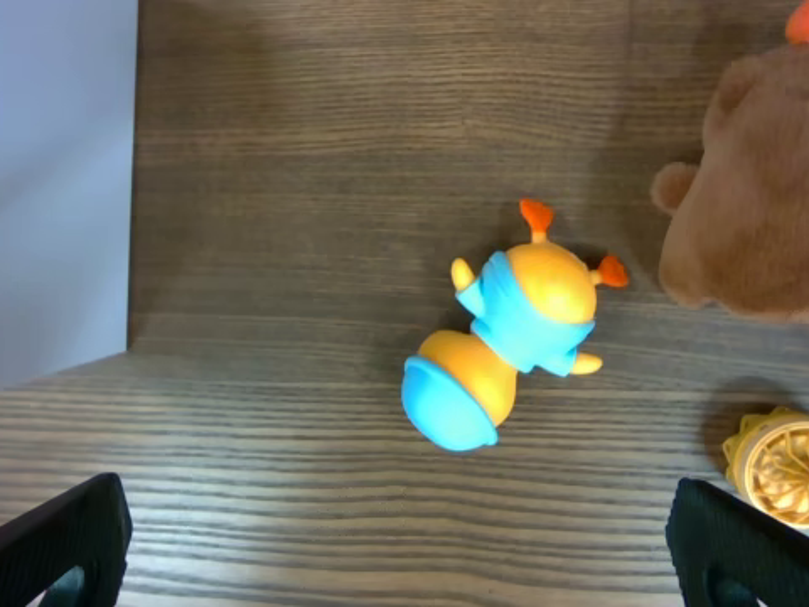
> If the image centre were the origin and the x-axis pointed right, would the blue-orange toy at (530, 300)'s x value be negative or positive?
Positive
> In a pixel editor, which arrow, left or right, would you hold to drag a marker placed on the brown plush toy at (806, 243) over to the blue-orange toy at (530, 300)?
Left
